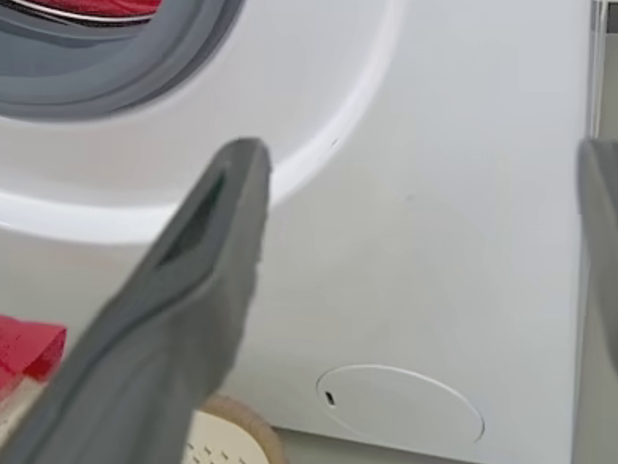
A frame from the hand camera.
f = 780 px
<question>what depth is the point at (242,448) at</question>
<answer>~20 inches</answer>
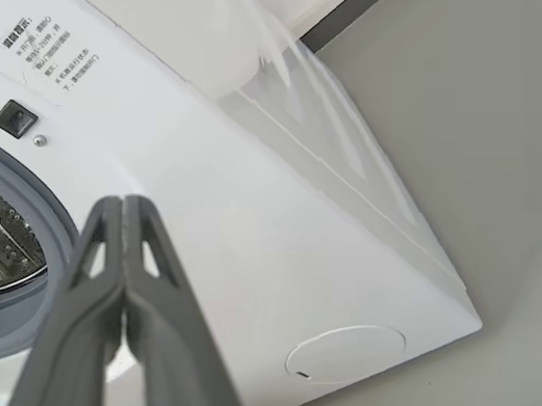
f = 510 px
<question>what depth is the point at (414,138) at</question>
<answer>~30 inches</answer>
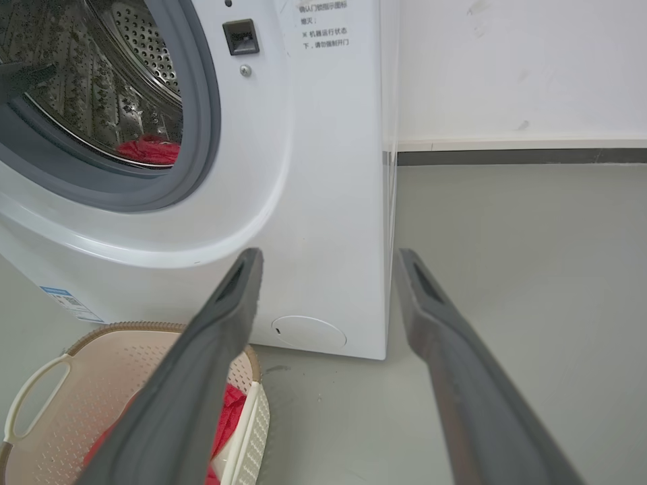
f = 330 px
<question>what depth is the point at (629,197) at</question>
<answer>~28 inches</answer>
